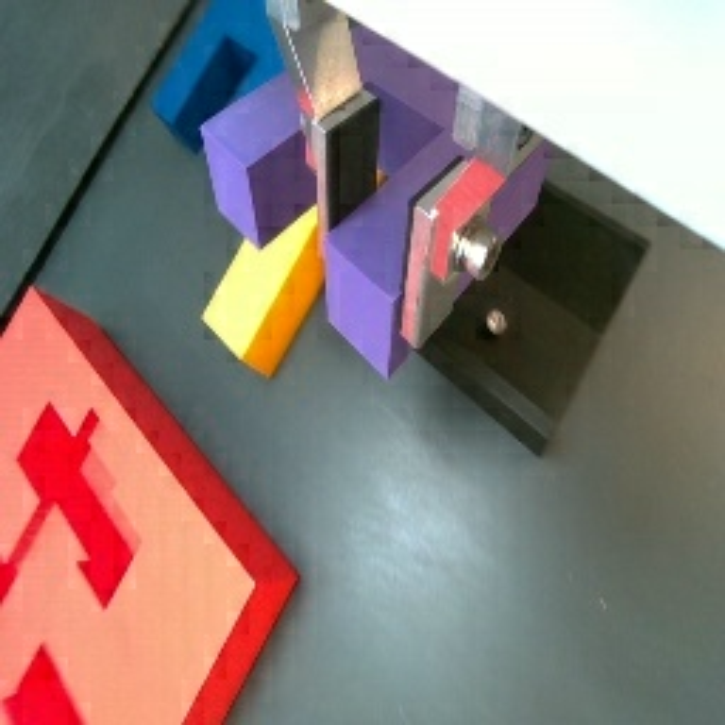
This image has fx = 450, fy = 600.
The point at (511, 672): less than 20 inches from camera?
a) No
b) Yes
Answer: b
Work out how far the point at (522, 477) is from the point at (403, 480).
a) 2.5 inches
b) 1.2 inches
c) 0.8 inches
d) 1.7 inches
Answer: a
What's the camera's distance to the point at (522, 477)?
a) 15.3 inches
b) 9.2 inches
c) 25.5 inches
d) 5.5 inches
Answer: b
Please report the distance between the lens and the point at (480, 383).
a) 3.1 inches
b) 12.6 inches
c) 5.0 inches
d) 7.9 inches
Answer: d
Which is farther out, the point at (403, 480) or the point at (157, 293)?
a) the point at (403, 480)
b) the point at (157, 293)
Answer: b
